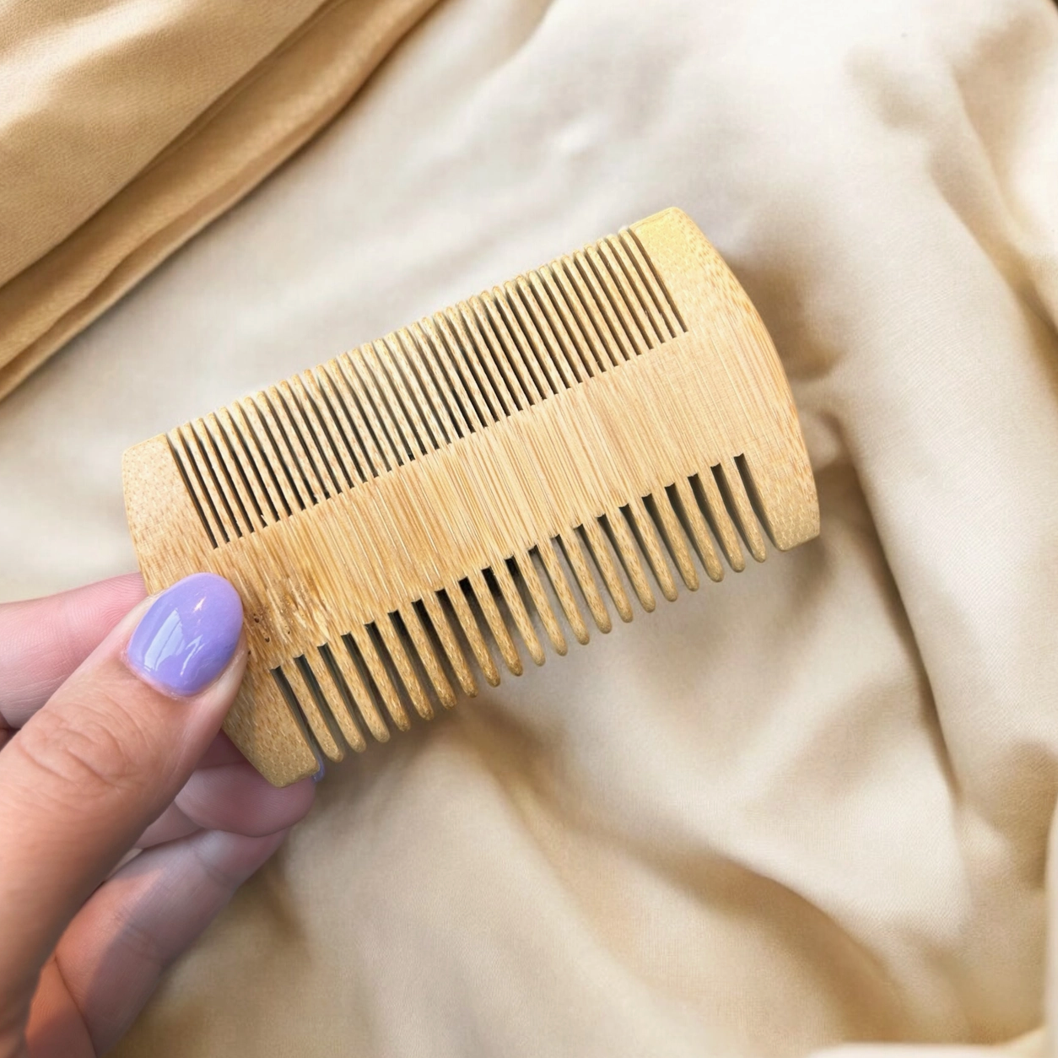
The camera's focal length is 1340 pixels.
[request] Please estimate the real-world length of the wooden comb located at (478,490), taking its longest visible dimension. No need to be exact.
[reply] Somewhere around 93 millimeters.
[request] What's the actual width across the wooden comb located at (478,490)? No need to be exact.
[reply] It measures about 49 millimeters.
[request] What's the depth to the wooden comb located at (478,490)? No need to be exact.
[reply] The depth is 185 millimeters.
